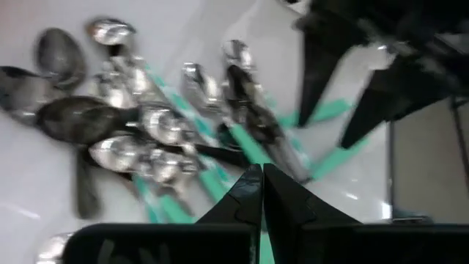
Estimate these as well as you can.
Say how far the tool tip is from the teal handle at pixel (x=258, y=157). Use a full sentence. The teal handle at pixel (x=258, y=157) lies roughly 12.4 cm from the fingertips.
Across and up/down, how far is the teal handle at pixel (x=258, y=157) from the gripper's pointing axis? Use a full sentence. To center the teal handle at pixel (x=258, y=157) on the tool axis, the gripper moves 1.1 cm to the right and 4.5 cm down.
